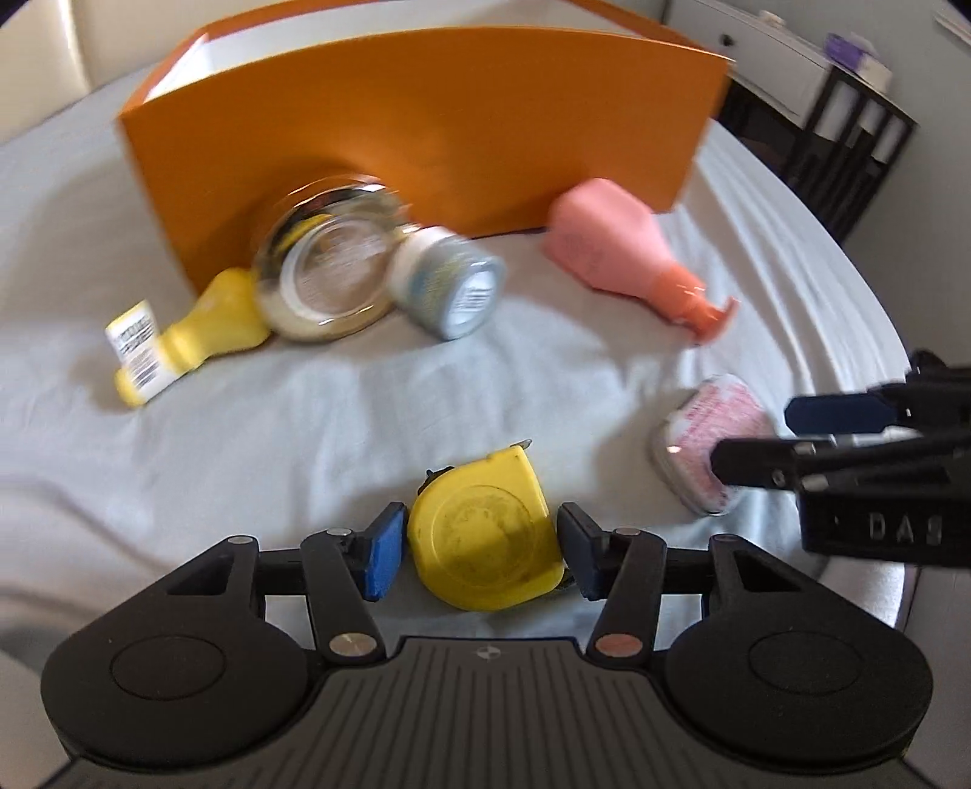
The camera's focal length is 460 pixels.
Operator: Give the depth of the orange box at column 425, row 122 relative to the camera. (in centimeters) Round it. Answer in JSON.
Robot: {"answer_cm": 16}
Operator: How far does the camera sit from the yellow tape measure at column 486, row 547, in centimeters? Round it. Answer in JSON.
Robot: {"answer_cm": 13}
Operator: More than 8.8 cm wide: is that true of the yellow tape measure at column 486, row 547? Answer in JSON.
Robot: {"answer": false}
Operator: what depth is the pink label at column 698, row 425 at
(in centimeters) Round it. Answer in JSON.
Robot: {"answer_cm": 17}
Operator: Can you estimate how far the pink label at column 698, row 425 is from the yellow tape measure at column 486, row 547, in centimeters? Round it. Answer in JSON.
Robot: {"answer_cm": 10}
